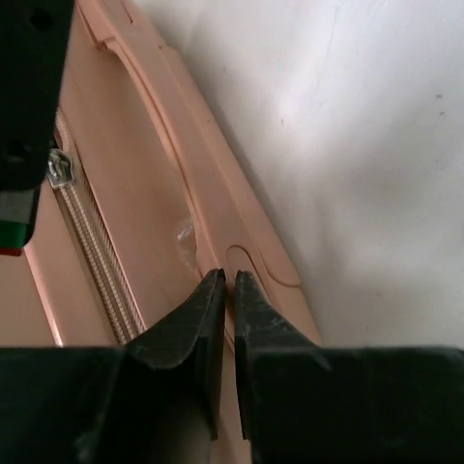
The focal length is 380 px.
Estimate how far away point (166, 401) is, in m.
0.05
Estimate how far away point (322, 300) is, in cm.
21.9
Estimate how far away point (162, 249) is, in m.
0.18
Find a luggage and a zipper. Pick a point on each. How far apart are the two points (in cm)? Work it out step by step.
Luggage: at (149, 207), depth: about 18.5 cm
Zipper: at (65, 171), depth: about 17.1 cm
Offset across the image: about 3.8 cm
Depth offset = 18.5 - 17.1 = 1.4 cm
Distance = sqrt(offset across the image^2 + depth offset^2) = sqrt(3.8^2 + 1.4^2) = 4.0 cm
